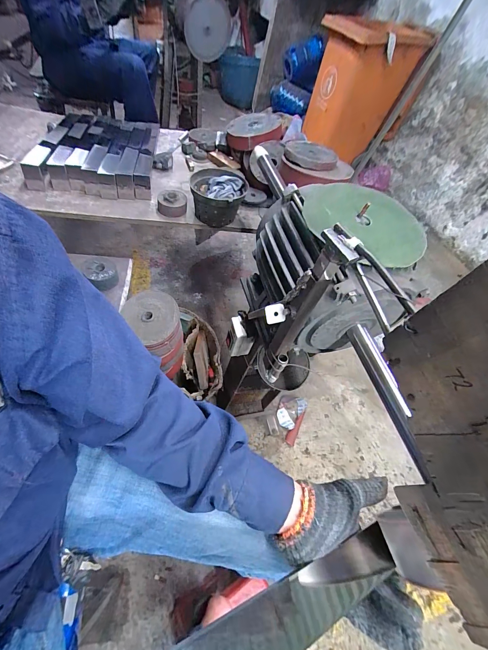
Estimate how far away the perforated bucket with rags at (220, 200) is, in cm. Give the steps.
Endpoints: (218, 168), (218, 228)
Real size ≈ 19.1 cm
Size in the image = 228 - 168 = 60 px
Focal length ≈ 280 px
Distance from the camera = focal length * real size / size in the image = 280 * 19.1 / 60 = 89.1 cm
